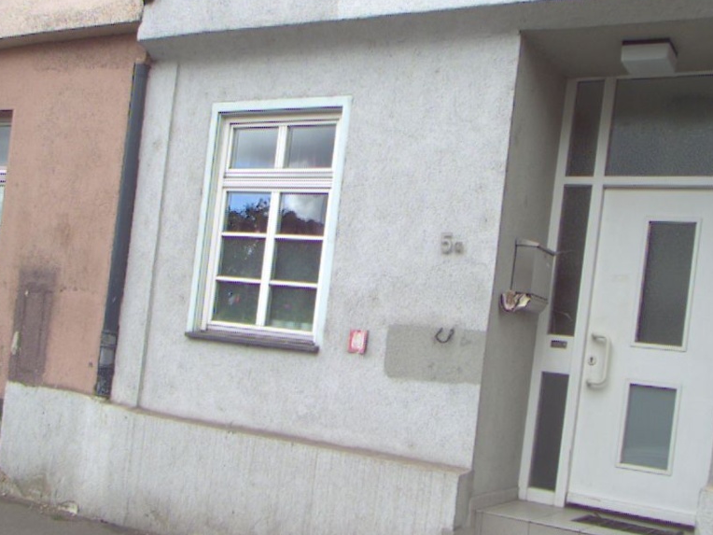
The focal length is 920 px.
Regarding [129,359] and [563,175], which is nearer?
[563,175]

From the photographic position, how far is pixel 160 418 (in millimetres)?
6773

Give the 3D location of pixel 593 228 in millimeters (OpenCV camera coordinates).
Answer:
(1594, -244, 6344)

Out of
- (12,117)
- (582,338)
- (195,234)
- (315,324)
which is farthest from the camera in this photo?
(12,117)

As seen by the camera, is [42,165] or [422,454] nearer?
[422,454]

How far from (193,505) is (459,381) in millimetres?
2139

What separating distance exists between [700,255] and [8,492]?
5826 mm

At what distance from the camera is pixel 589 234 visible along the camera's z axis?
7634 millimetres

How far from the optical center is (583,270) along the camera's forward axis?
7.55 m

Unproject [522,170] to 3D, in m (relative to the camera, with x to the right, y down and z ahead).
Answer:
(1.03, -0.57, 5.89)

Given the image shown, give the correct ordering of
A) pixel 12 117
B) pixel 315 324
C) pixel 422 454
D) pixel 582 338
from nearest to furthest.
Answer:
pixel 422 454
pixel 315 324
pixel 582 338
pixel 12 117

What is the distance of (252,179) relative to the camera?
6856 mm

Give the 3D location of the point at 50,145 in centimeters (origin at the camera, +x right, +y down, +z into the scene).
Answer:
(-252, -96, 767)

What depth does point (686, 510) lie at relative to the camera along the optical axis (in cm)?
580

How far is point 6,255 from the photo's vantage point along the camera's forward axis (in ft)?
25.6

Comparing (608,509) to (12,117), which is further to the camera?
(12,117)

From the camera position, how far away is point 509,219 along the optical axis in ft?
19.1

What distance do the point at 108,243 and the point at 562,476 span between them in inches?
151

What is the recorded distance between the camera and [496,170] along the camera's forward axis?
5774mm

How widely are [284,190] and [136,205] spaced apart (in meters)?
1.31

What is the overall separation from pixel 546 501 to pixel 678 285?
219 cm

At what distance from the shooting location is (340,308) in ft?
20.4

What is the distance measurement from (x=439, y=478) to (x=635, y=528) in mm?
1339
